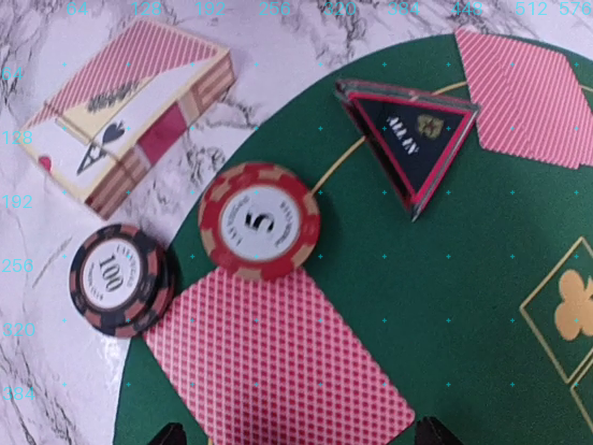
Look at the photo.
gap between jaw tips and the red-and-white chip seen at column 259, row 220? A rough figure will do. 3 inches.
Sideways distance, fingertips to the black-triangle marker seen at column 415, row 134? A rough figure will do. Right by 2 inches.
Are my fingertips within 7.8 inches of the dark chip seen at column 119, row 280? Yes.
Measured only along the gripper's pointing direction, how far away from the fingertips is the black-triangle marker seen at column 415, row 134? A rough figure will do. 4 inches.
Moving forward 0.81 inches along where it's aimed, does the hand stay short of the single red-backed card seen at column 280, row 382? Yes.
